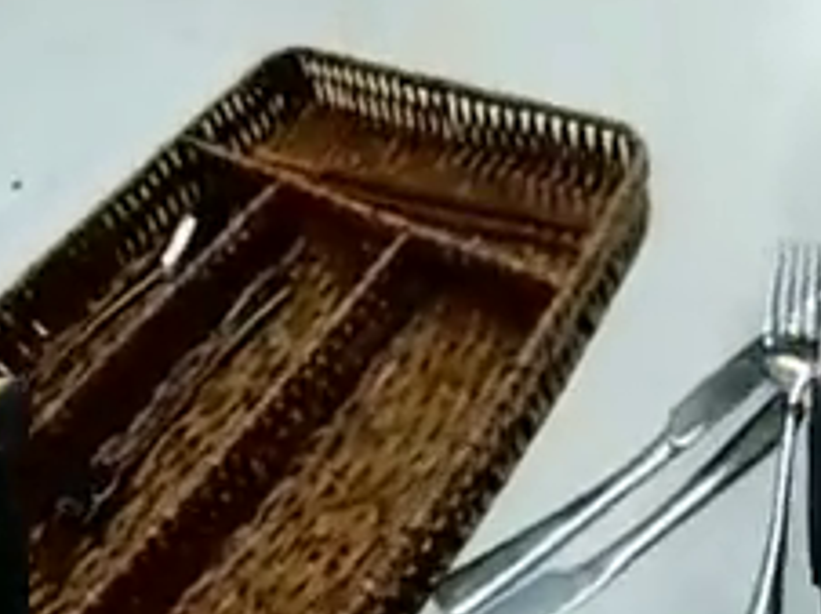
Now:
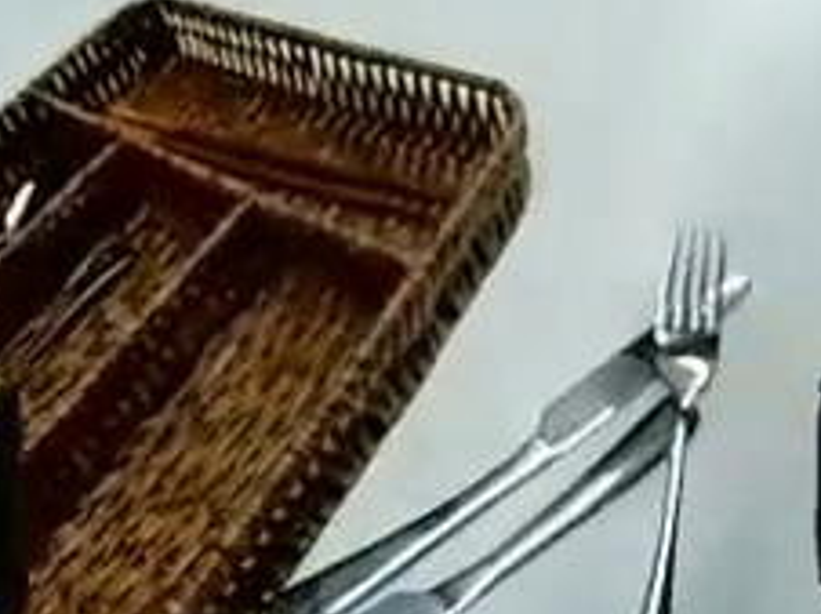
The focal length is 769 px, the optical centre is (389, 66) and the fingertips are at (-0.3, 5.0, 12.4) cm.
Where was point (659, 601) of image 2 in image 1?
[774, 568]
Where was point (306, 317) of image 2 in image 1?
[458, 335]
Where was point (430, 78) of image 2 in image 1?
[560, 119]
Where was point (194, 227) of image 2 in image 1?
[349, 258]
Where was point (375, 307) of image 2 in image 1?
[526, 323]
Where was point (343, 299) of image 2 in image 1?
[490, 318]
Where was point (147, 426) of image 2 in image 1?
[317, 436]
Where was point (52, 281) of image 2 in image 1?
[217, 310]
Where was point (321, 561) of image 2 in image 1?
[481, 546]
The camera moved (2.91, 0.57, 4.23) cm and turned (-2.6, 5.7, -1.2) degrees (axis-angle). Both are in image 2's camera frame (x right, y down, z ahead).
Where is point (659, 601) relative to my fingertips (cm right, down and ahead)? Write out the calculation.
In image 1: (774, 568)
Lens distortion: too large to triangulate
Depth by eye: about 19.5 cm
Right of the camera: about 8.8 cm
Down from the camera: about 17.5 cm
From the fingertips = (right, down, depth) - fingertips = (8.8, 17.5, 19.5) - (-0.3, 5.0, 12.4) = (9.1, 12.5, 7.1) cm
Is that point where the fingertips would close? no
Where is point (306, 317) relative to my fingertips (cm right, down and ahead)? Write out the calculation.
In image 1: (458, 335)
Lens distortion: too large to triangulate
Depth by eye: about 30.3 cm
Right of the camera: about -3.4 cm
Down from the camera: about 10.3 cm
From the fingertips = (right, down, depth) - fingertips = (-3.4, 10.3, 30.3) - (-0.3, 5.0, 12.4) = (-3.1, 5.3, 17.9) cm
Is that point where the fingertips would close? no
